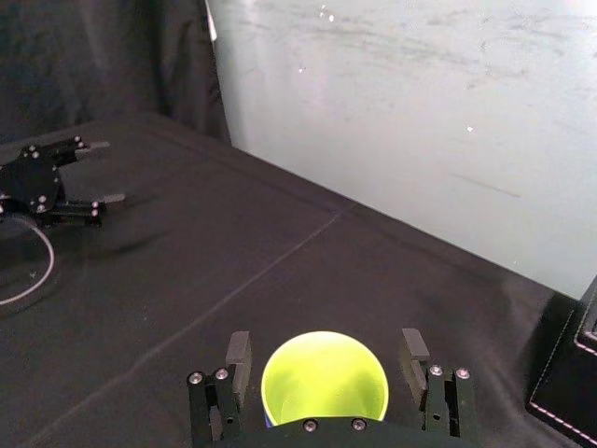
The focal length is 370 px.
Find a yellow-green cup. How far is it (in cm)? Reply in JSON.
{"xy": [322, 373], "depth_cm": 23.0}
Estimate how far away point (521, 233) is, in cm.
62.7
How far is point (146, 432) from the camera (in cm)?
26.4
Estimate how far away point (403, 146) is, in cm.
71.3
